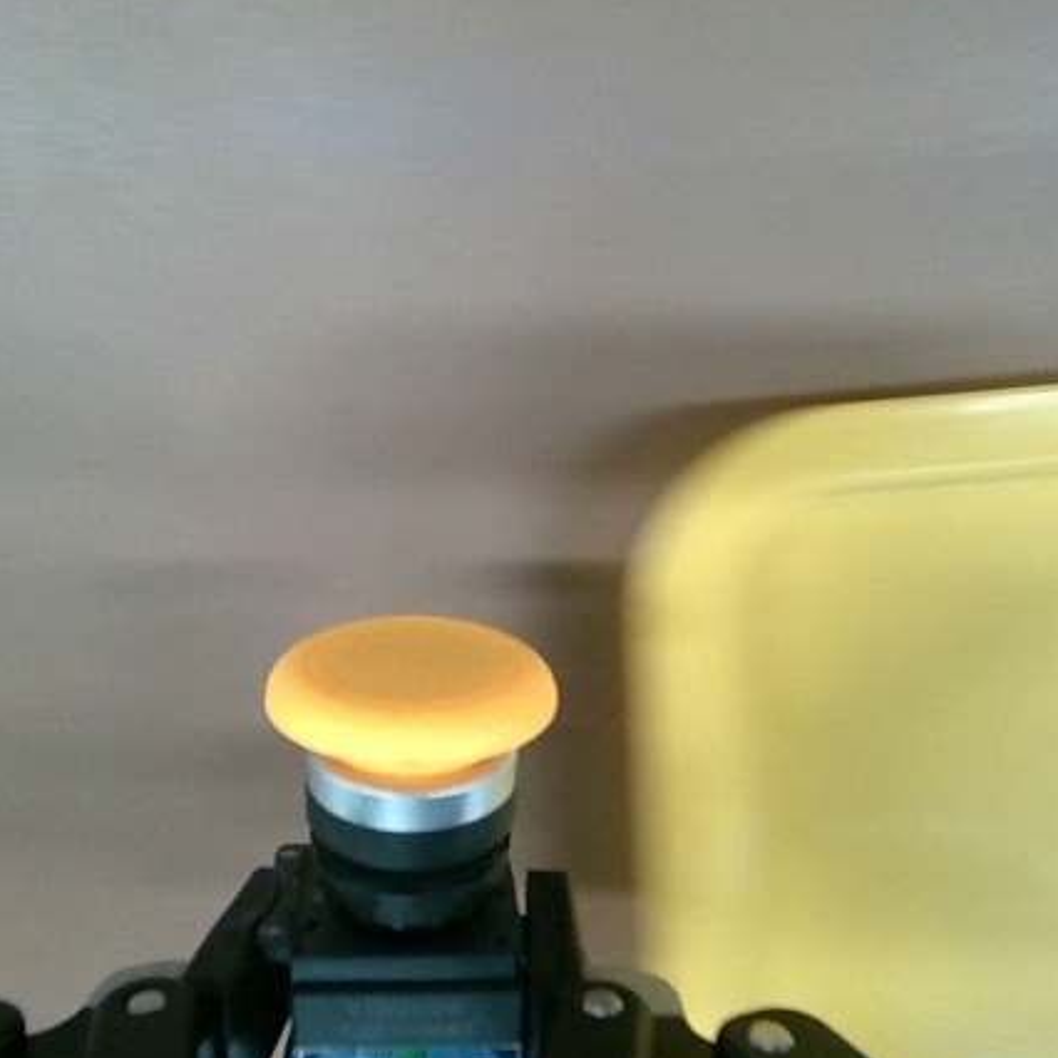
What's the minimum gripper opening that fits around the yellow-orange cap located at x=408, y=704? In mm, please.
about 39 mm
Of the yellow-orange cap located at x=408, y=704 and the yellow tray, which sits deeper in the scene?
the yellow tray
